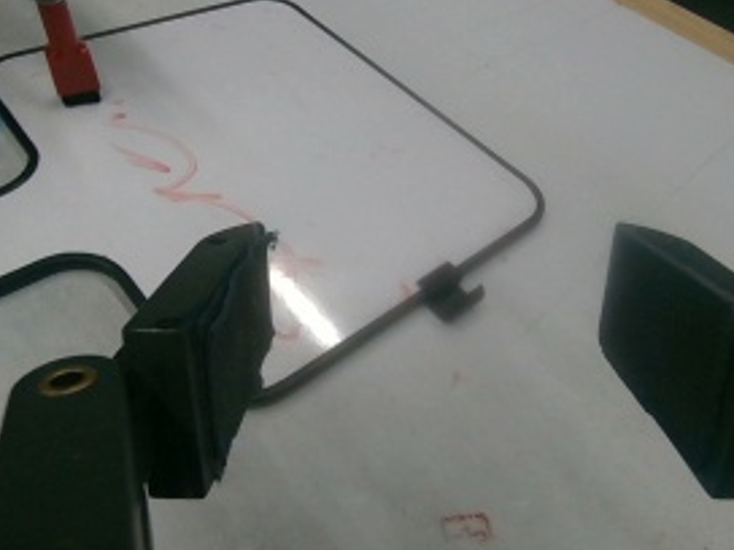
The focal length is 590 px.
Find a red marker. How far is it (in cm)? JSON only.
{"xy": [68, 52], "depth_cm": 22.6}
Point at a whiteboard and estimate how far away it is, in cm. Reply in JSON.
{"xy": [249, 125], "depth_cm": 25.1}
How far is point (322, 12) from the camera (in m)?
0.329
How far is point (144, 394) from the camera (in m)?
0.074
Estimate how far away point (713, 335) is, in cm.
7.7
